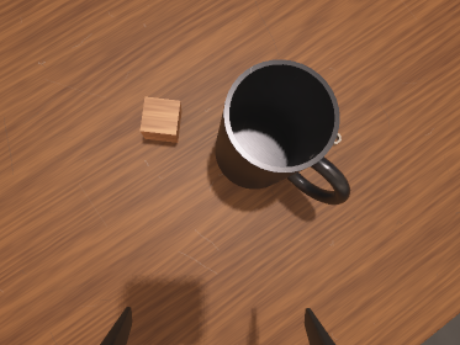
Question: I need to point straight at the mug at (280, 129). How much left/right, how much up/down?
(A) 54 mm left; 61 mm up
(B) 54 mm right; 61 mm up
(C) 54 mm right; 61 mm down
(D) 54 mm left; 61 mm down
Answer: (B)

Question: Along the approach axis only, how far from the fingertips to the mug at (280, 129)?
(A) 165 mm
(B) 237 mm
Answer: (A)

Question: Tell me whether the block at (160, 120) is above or below the gripper axis in the wrist view, and how far.
(A) 73 mm up
(B) 73 mm down
Answer: (A)

Question: depth of the block at (160, 120)
(A) 287 mm
(B) 141 mm
Answer: (A)

